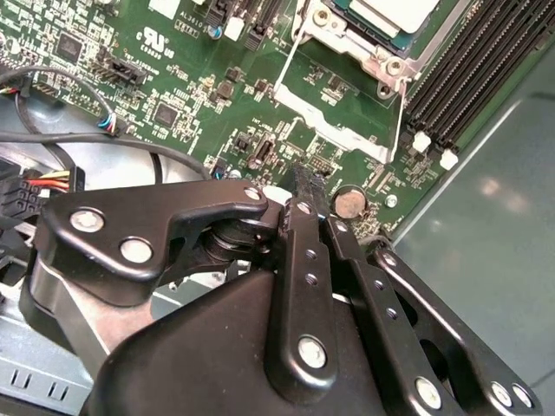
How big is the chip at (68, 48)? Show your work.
Actual size ≈ 1.2 cm
Edges: (64, 57), (74, 38)
Size in the image = √((74 - 64)² + (57 - 38)²) = 21 px
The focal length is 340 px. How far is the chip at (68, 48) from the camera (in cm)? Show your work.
Depth = focal length · actual size / size in the image = 340 · 1.2 / 21 = 19.4 cm
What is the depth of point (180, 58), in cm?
18.3
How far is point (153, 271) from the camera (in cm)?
6.7
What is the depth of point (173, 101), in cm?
19.3
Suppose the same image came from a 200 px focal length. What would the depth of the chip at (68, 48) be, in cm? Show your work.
Depth = focal length · actual size / size in the image = 200 · 1.2 / 21 = 11.4 cm
